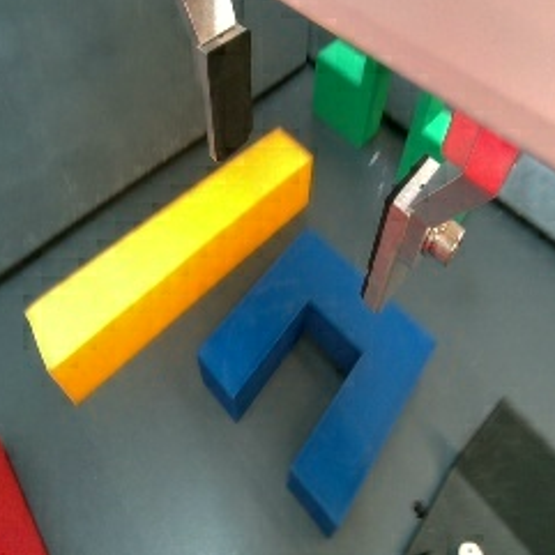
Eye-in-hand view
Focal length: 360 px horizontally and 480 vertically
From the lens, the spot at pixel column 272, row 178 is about 10 in away.
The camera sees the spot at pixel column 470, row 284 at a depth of 11 in.
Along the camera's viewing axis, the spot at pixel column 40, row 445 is 8 in out.
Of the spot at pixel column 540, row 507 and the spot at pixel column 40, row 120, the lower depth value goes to the spot at pixel column 540, row 507.
